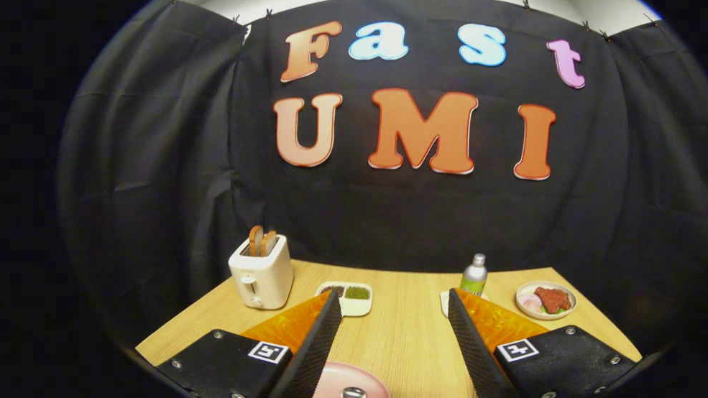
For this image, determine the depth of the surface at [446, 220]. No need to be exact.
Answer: 0.74 meters
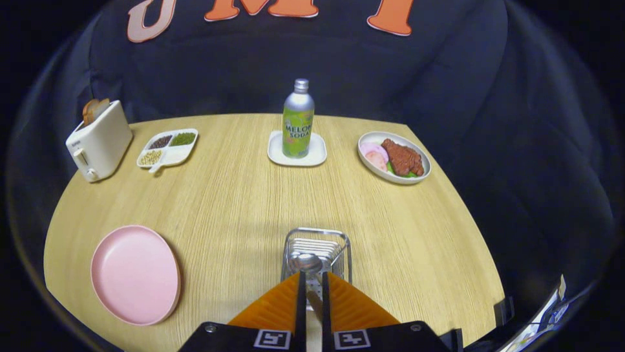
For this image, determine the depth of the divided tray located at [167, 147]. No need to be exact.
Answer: 0.44 meters
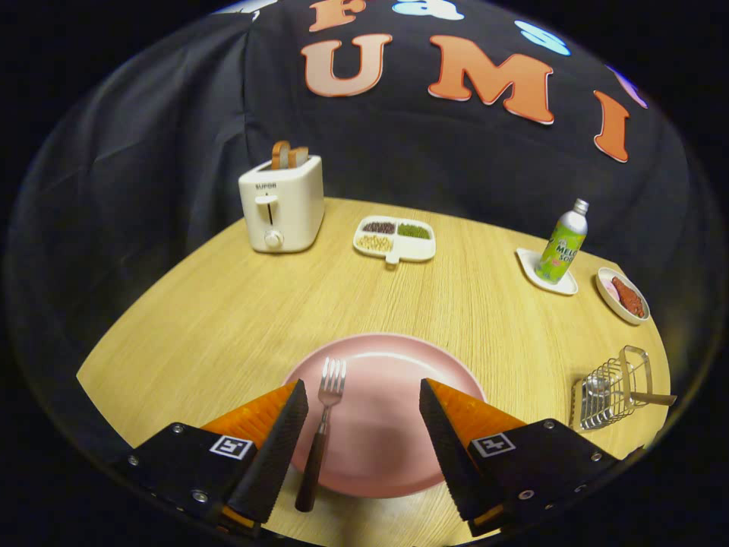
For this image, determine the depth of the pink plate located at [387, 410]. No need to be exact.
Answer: 0.21 meters
